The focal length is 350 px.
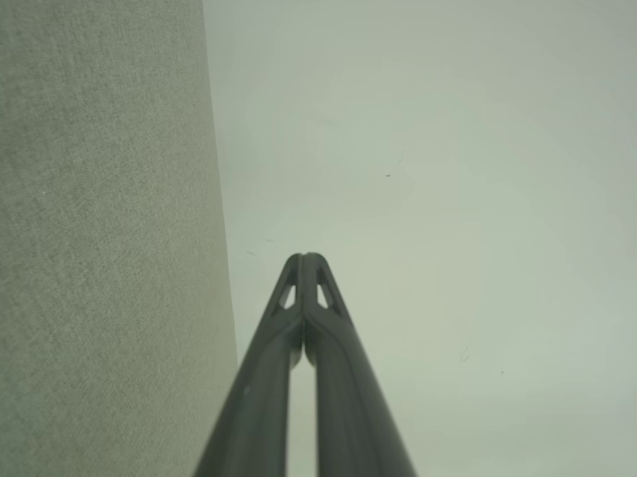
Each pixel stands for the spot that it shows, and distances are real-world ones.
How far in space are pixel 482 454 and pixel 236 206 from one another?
2.842 ft

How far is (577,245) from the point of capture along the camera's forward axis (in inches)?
24.16

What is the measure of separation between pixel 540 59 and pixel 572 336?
1.791 feet

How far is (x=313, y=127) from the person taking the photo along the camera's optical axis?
0.534m

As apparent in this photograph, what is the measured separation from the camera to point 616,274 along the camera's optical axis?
63.9 centimetres

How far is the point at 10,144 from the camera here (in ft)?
0.340

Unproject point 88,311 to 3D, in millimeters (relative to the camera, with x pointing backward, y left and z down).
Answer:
(-154, 108, 34)

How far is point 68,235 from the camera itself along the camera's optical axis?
0.135 m

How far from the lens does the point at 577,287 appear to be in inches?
25.86

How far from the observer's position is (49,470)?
140mm

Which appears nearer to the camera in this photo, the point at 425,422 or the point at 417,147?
the point at 417,147

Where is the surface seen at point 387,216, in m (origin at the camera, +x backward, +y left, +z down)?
(-0.610, -0.119, -0.039)

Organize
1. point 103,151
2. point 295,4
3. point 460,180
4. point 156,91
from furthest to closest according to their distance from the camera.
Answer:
point 460,180 > point 295,4 > point 156,91 > point 103,151

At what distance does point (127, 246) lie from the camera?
184mm

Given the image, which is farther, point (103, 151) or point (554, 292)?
point (554, 292)

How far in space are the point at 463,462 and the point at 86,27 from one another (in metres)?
1.123

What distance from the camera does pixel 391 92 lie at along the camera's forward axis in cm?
50.3

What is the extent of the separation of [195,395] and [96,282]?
221 millimetres

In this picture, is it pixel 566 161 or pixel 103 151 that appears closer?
pixel 103 151

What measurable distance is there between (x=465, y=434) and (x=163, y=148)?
950 mm

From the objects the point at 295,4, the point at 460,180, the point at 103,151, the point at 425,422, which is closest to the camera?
the point at 103,151

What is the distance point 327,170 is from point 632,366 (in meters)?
0.774

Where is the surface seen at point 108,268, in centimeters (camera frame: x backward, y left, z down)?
(-16.7, 10.6, 1.5)
